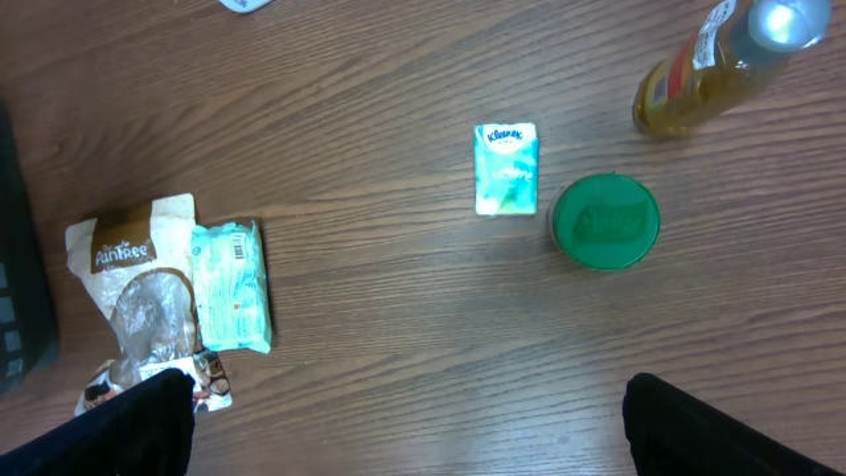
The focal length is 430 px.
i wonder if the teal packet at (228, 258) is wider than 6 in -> no
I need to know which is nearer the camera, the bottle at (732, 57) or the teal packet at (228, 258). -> bottle
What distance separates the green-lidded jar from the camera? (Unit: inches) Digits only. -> 11.2
